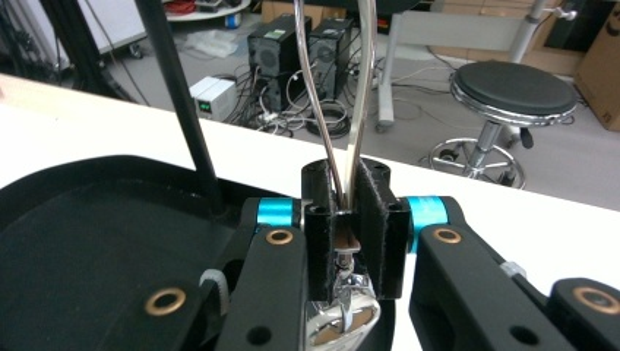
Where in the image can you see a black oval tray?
(x=72, y=179)
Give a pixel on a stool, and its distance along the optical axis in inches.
(x=512, y=91), 33.5 inches
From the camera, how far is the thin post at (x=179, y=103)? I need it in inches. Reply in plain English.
The camera is separated from the thin post at (x=179, y=103) by 6.9 inches.
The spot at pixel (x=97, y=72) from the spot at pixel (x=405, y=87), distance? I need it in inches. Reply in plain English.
The distance from the spot at pixel (x=97, y=72) to the spot at pixel (x=405, y=87) is 59.0 inches.
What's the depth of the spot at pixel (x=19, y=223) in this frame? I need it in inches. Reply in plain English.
The camera's distance to the spot at pixel (x=19, y=223) comes out to 9.5 inches.
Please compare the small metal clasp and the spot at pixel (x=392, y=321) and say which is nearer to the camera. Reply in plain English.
Between the spot at pixel (x=392, y=321) and the small metal clasp, the nearer to the camera turns out to be the small metal clasp.
